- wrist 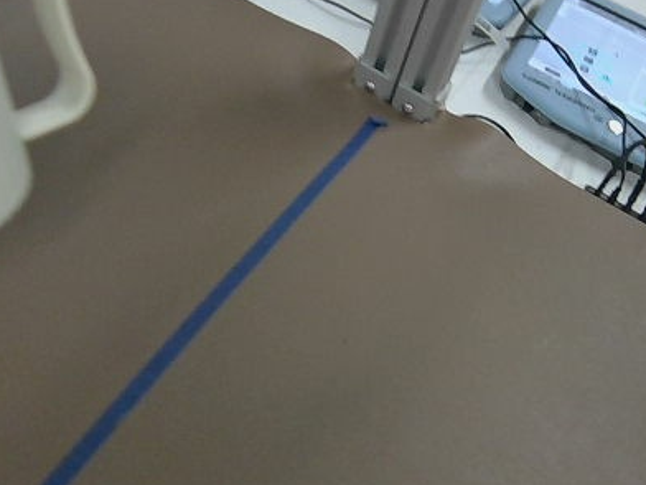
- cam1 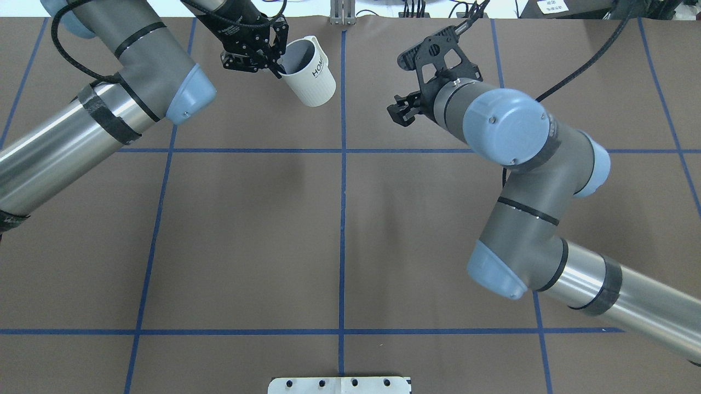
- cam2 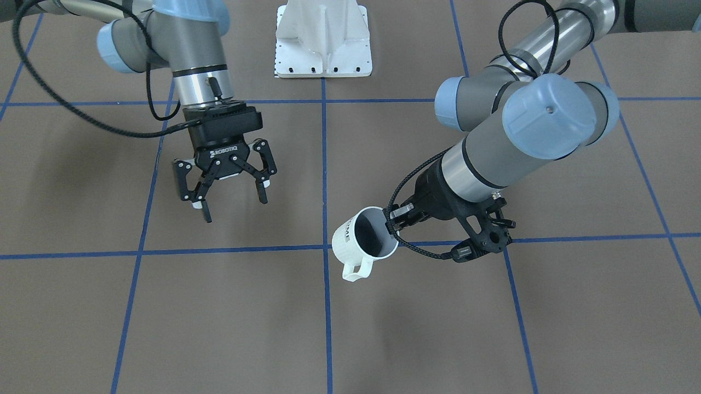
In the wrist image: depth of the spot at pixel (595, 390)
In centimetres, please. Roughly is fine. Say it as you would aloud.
Forty-five centimetres
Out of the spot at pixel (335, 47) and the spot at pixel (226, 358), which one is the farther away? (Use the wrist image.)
The spot at pixel (335, 47)
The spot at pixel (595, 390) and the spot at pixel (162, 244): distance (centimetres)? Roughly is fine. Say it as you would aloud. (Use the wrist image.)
Twenty-seven centimetres
